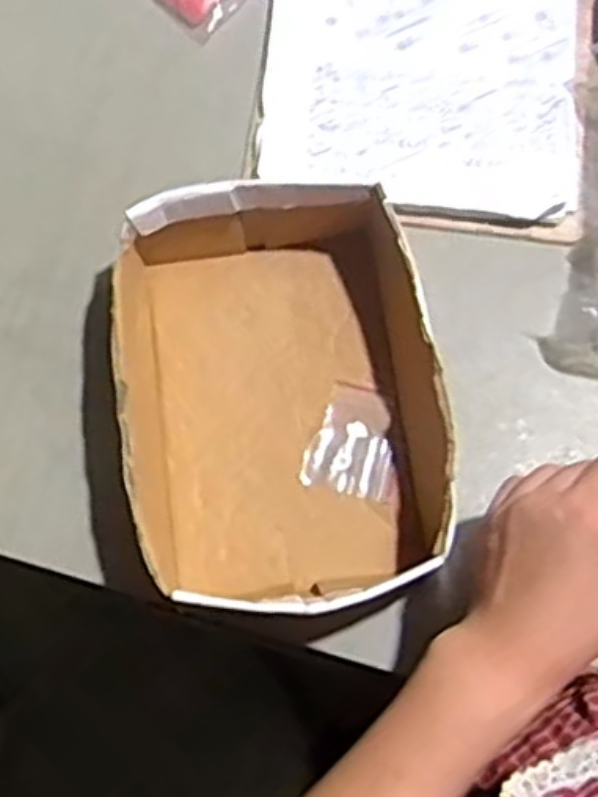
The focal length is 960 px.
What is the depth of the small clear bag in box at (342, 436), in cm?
60.0
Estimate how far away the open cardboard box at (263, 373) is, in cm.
57.5
